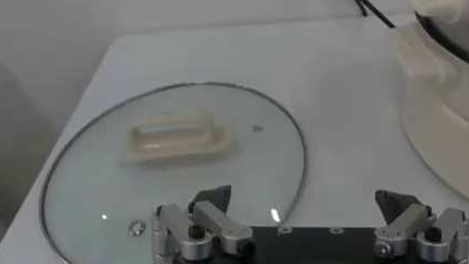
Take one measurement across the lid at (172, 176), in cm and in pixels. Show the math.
Real size ≈ 28.5 cm
Edge pixels: (48, 239), (291, 117)
Size in pixels = sqrt((291 - 48)^2 + (239 - 117)^2) = 272 px
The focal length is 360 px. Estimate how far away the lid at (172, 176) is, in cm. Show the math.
Depth = focal length * real size / size in pixels = 360 * 28.5 / 272 = 37.7 cm
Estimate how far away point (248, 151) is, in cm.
41.8
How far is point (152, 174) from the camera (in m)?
0.388
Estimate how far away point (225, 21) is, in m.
0.652
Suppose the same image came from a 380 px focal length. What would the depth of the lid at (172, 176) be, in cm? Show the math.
Depth = focal length * real size / size in pixels = 380 * 28.5 / 272 = 39.8 cm
